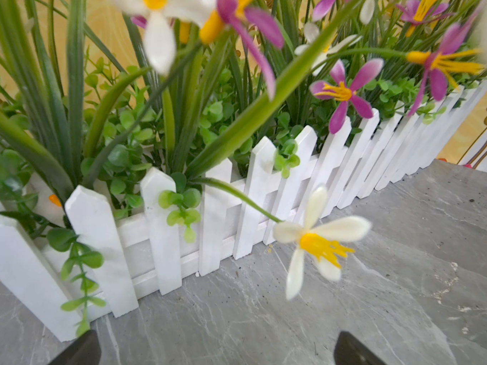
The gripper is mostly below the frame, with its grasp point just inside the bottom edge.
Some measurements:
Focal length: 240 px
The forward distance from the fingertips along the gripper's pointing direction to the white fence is 7.7 cm.
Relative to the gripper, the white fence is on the left.
